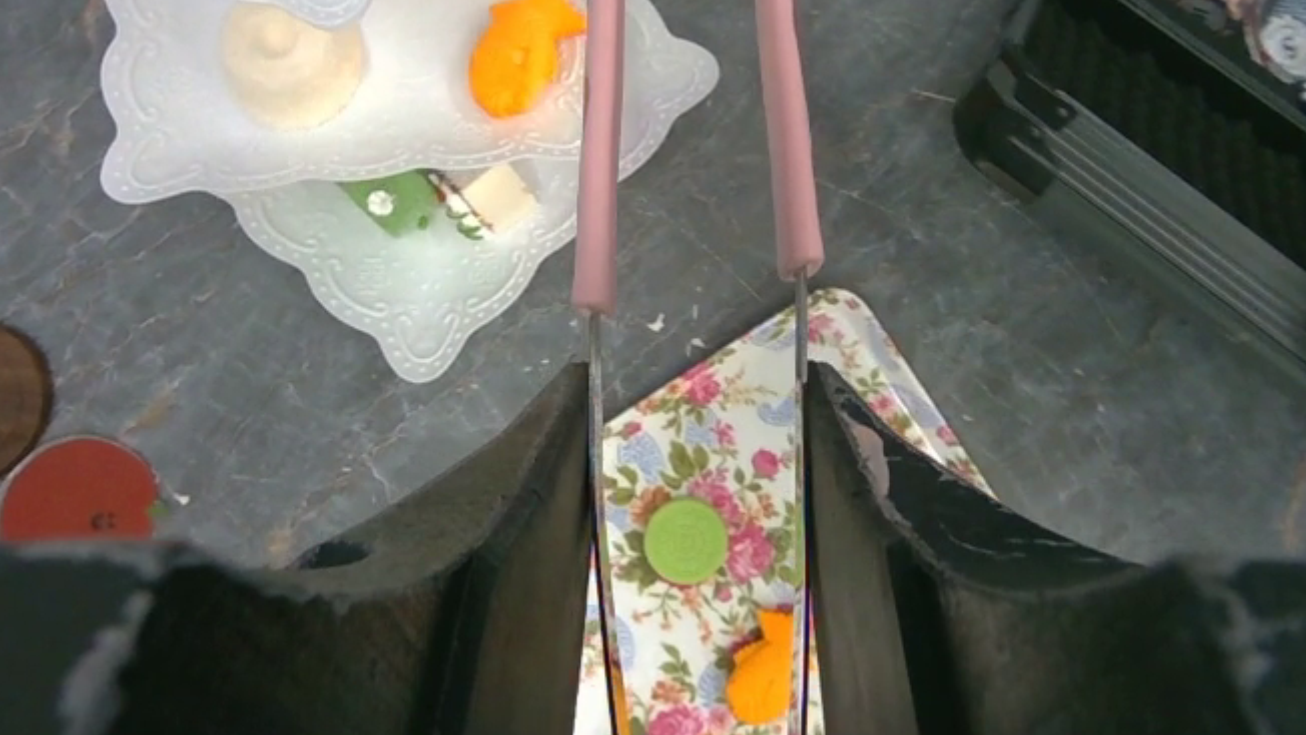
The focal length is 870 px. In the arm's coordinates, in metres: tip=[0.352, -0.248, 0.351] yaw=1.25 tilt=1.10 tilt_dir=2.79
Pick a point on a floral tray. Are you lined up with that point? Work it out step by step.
Floral tray: at (700, 443)
Where the gripper would land, going straight down: (666, 439)
Gap right in the picture ≈ 0.019 m
Gap up in the picture ≈ -0.002 m
Picture right, in the arm's axes = (cos(yaw), sin(yaw)) = (cos(1.25), sin(1.25)) = (0.315, 0.949)
Picture up, in the arm's axes = (-sin(yaw), cos(yaw)) = (-0.949, 0.315)
Move = gap right × picture right + gap up × picture up = 0.019 × (0.315, 0.949) + (-0.002) × (-0.949, 0.315) = (0.008, 0.017) m
Goal = tip + move = (0.352, -0.248) + (0.008, 0.017) = (0.360, -0.231) m
Distance to move = √(0.008² + 0.017²) = 0.019 m
Lined up (within 0.02 m)? 0.019 < 0.02, so yes
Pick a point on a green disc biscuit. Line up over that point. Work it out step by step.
Green disc biscuit: at (688, 529)
Where the gripper would land, going straight down: (666, 439)
Gap right in the picture ≈ 0.012 m
Gap up in the picture ≈ -0.048 m
Picture right, in the arm's axes = (cos(yaw), sin(yaw)) = (cos(1.25), sin(1.25)) = (0.315, 0.949)
Picture up, in the arm's axes = (-sin(yaw), cos(yaw)) = (-0.949, 0.315)
Move = gap right × picture right + gap up × picture up = 0.012 × (0.315, 0.949) + (-0.048) × (-0.949, 0.315) = (0.049, -0.004) m
Goal = tip + move = (0.352, -0.248) + (0.049, -0.004) = (0.401, -0.252) m
Distance to move = √(0.049² + (-0.004)²) = 0.049 m
Lined up before moving (within 0.02 m)? 0.049 ≥ 0.02, so no
